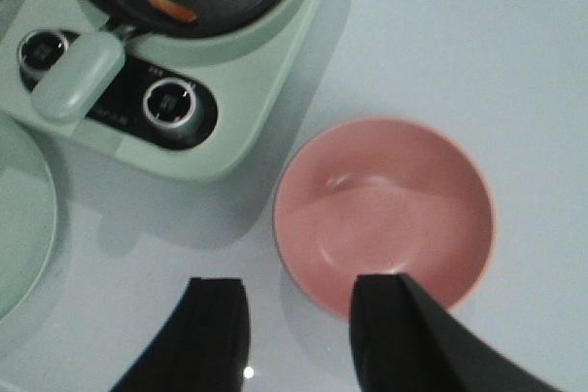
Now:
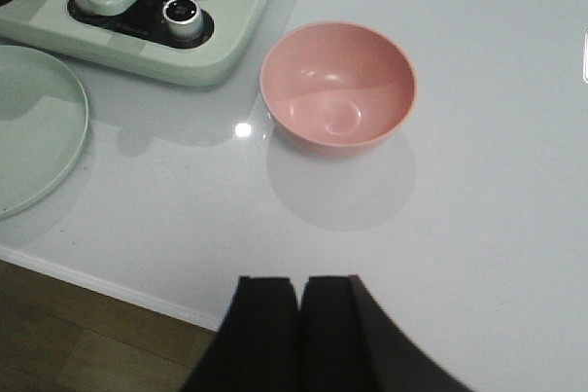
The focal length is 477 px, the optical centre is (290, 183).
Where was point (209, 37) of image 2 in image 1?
[210, 131]
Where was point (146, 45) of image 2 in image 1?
[123, 140]
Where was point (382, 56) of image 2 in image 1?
[448, 166]
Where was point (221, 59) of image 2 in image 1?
[224, 168]
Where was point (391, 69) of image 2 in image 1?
[457, 186]
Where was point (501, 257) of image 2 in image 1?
out of view
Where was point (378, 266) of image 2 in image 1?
out of view
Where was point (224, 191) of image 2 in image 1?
hidden
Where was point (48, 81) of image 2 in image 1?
[12, 146]
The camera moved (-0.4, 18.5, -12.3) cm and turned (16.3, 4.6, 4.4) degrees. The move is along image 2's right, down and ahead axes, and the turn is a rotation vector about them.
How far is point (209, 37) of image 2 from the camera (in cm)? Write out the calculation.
Same point in image 1: (210, 131)
Lens distortion: small
With the camera's turn undone = (210, 131) rotated by (-16.3, -4.6, -4.4) degrees = (170, 276)
Shift in y = 276 - 37 = 239 px
Pixels from centre = 276 - 183 = 93 px
Depth = (focal length * move down - pixels from centre * move ahead) / shift = (477 * 18.5 - 93 * (-12.3)) / 239 = (8824.5 - (-1143.9)) / 239 = 9968.4 / 239 = 41.7 cm
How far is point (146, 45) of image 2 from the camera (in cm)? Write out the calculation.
Same point in image 1: (123, 140)
Lens distortion: small
With the camera's turn undone = (123, 140) rotated by (-16.3, -4.6, -4.4) degrees = (77, 293)
Shift in y = 293 - 45 = 248 px
Pixels from centre = 293 - 183 = 110 px
Depth = (focal length * move down - pixels from centre * move ahead) / shift = (477 * 18.5 - 110 * (-12.3)) / 248 = (8824.5 - (-1353)) / 248 = 10177.5 / 248 = 41.0 cm
